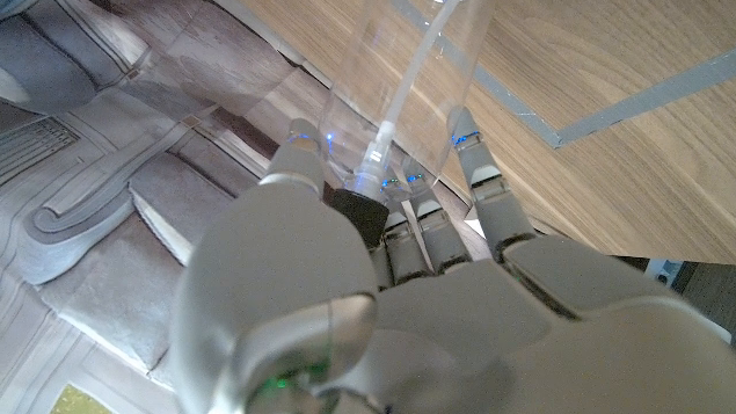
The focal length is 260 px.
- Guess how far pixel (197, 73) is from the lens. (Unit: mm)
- 517mm
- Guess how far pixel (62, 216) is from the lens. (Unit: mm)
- 364mm
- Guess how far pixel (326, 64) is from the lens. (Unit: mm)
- 512mm
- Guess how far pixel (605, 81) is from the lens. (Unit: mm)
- 223mm
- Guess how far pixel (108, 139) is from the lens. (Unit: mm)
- 418mm
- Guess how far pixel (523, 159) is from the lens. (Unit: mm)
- 363mm
